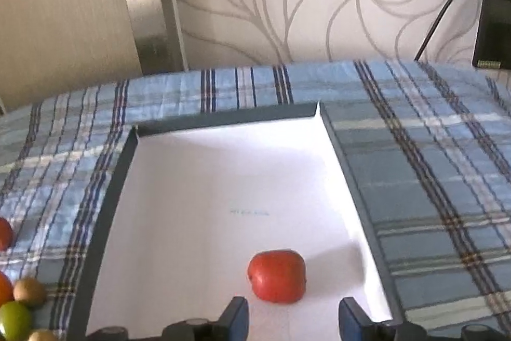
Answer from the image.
Query: Before I do anything, I need to know how wide the red fruit is.
A. 63 millimetres
B. 34 millimetres
Result: B. 34 millimetres
Query: Say the depth of the red fruit.
A. 409 millimetres
B. 220 millimetres
C. 63 millimetres
D. 118 millimetres
Result: B. 220 millimetres
